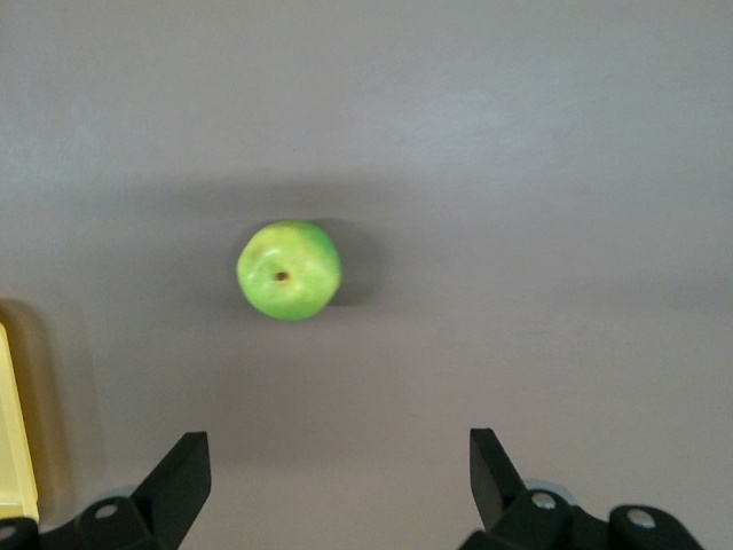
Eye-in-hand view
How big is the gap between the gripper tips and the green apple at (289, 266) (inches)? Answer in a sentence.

The green apple at (289, 266) sits 7.7 inches from the gripper's fingertips.

